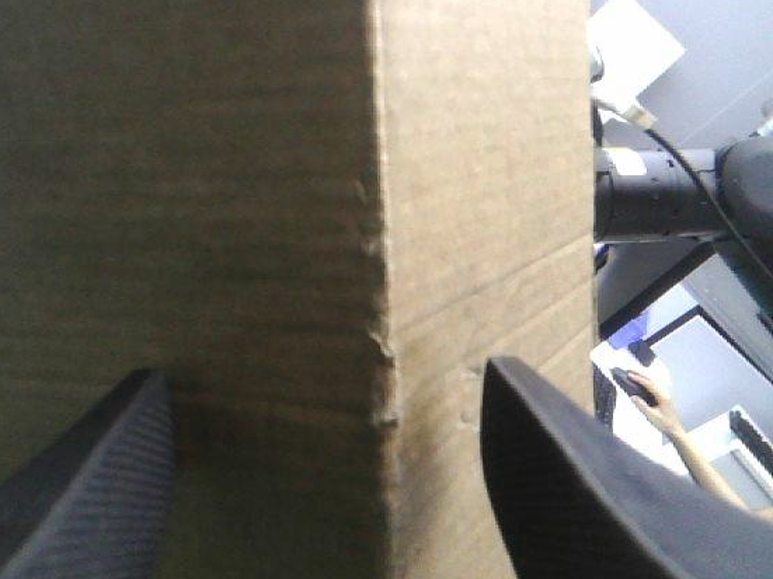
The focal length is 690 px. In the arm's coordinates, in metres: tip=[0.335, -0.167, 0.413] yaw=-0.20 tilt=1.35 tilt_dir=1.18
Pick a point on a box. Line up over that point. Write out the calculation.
Box: pixel (373, 208)
Going straight down, the gripper lands at: (328, 412)
Error right in the picture ≈ -0.020 m (as if seen from straight overhead; perspective puts the point's pixel right of the landing spot)
Error up in the picture ≈ 0.004 m
Picture right, in the arm's axes = (cos(yaw), sin(yaw)) = (cos(-0.20), sin(-0.20)) = (0.980, -0.199)
Picture up, in the arm's axes = (-sin(yaw), cos(yaw)) = (0.199, 0.980)
Move = error right * picture right + error up * picture up = -0.020 * (0.980, -0.199) + 0.004 * (0.199, 0.980) = (-0.019, 0.008) m
Target = tip + move = (0.335, -0.167) + (-0.019, 0.008) = (0.316, -0.159) m
Distance to move = sqrt((-0.019)^2 + 0.008^2) = 0.021 m
Lined up before the move (within 0.02 m)? 0.021 >= 0.02, so no
